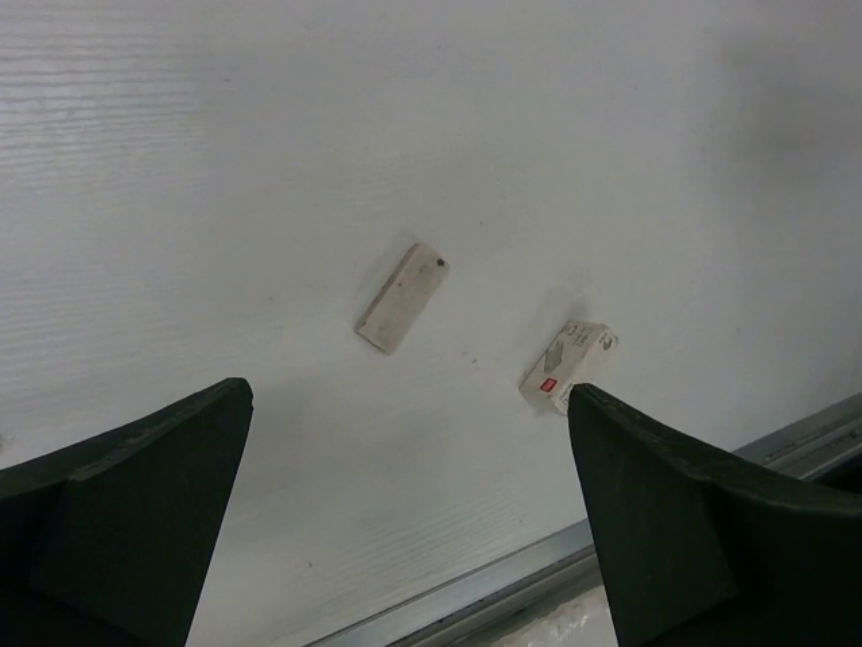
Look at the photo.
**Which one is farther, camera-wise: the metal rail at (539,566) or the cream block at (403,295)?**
The metal rail, by depth.

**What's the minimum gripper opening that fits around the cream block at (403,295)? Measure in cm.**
Close to 2.2 cm.

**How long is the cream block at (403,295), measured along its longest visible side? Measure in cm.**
That's around 5.5 cm.

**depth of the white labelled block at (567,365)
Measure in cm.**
28.5 cm.

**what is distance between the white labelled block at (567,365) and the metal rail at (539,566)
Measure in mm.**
It's about 134 mm.

